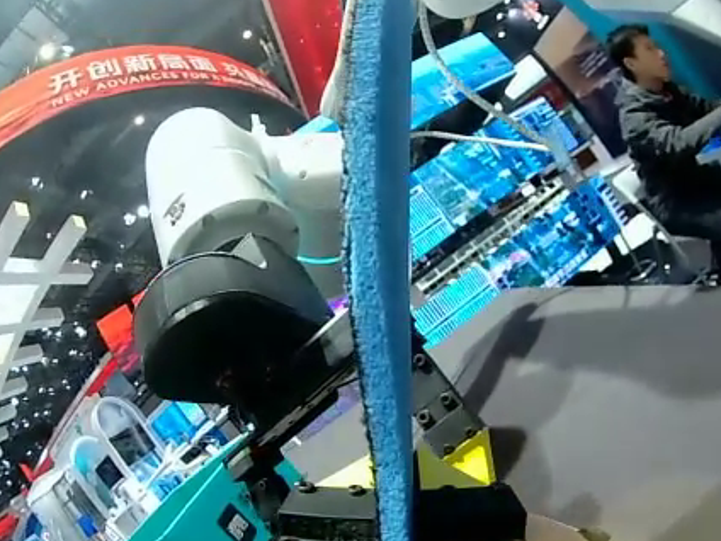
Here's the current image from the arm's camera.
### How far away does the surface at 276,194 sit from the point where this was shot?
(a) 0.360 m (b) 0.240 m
(b) 0.240 m

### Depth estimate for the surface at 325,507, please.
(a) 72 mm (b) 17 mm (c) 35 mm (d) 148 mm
(a) 72 mm

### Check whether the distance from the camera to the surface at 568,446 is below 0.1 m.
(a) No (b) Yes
(a) No

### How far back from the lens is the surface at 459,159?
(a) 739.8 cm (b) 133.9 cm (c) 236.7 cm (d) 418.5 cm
(c) 236.7 cm

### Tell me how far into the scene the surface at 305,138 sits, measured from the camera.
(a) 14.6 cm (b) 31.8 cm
(b) 31.8 cm

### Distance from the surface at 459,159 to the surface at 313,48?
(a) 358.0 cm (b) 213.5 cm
(a) 358.0 cm

